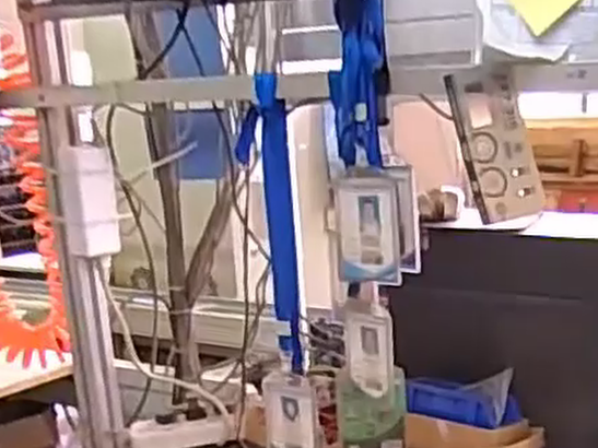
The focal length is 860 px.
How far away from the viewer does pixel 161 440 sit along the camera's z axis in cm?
128.1

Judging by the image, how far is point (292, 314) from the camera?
0.998 m

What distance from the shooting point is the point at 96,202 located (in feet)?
3.874

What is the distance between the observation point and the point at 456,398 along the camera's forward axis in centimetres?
112.4

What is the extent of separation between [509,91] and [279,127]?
0.286 m

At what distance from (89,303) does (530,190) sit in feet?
2.162

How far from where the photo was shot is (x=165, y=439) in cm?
127.9

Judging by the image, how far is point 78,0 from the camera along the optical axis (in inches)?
40.37

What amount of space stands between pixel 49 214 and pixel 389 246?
54.1 cm

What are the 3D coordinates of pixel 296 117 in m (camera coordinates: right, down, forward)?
(0.002, -0.183, 1.574)

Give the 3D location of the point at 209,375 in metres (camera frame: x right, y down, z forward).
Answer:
(-0.151, 0.262, 1.489)

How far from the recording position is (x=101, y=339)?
4.006 feet

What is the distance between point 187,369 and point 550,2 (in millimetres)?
926

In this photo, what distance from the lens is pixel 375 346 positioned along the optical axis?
0.913 meters

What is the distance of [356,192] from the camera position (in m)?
0.890

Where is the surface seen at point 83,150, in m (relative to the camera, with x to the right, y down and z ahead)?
(-0.266, -0.087, 1.169)
